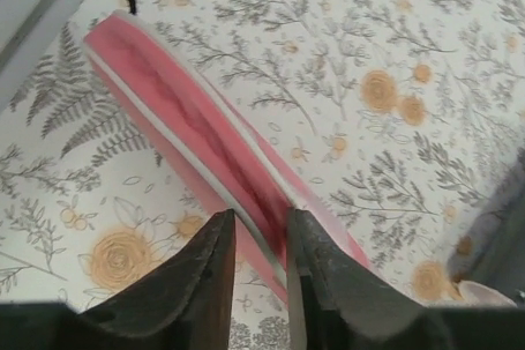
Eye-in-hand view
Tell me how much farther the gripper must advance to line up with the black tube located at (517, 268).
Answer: Around 12.3cm forward.
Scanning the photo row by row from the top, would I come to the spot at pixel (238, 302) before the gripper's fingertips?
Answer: No.
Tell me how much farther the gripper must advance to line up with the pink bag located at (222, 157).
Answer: Around 1.6cm forward.
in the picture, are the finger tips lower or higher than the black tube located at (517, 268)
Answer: In the picture, the finger tips appear higher than the black tube located at (517, 268).
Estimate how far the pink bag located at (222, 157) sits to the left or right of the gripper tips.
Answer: 1.3cm to the left, approximately.
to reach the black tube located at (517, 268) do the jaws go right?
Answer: Yes
